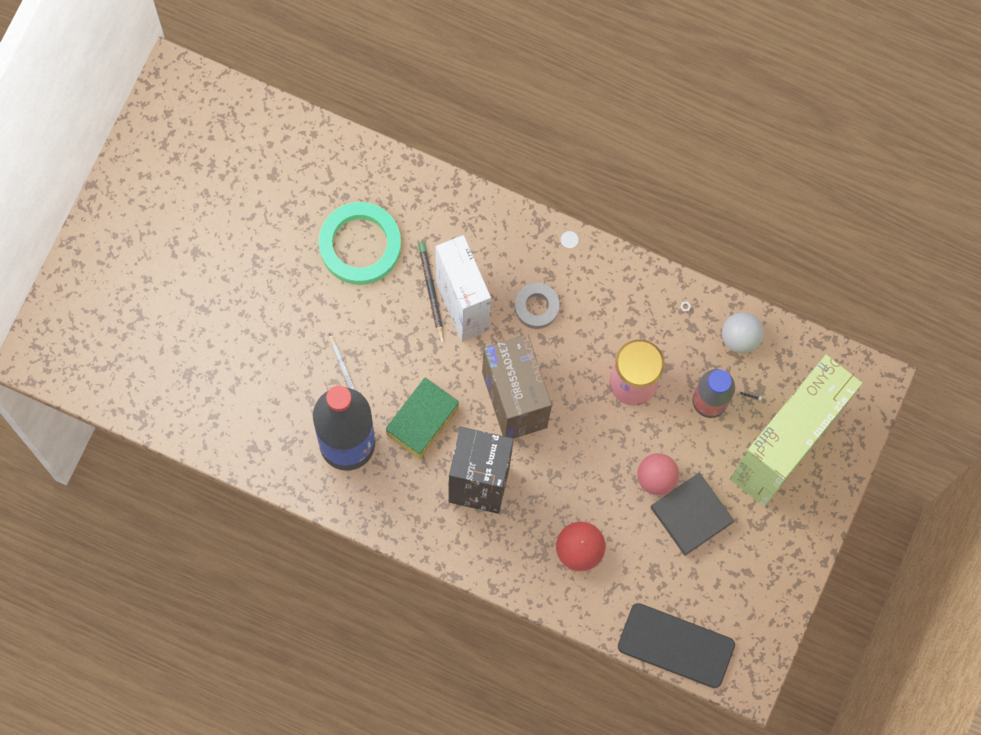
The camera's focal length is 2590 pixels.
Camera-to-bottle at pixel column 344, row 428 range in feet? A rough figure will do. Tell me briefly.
Maybe 11 feet.
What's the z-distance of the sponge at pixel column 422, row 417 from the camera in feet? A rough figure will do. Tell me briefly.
Close to 11 feet.
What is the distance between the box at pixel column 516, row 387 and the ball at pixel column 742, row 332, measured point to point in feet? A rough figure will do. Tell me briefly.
My estimate is 1 foot.
